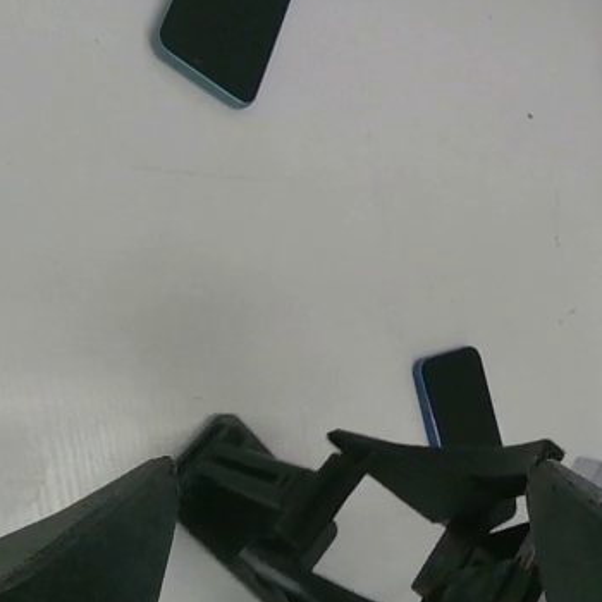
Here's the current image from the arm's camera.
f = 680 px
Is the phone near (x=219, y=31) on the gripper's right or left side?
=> Left.
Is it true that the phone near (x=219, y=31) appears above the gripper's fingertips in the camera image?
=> Yes.
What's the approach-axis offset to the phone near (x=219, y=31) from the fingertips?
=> 0.369 m forward.
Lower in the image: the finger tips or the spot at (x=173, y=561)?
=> The spot at (x=173, y=561).
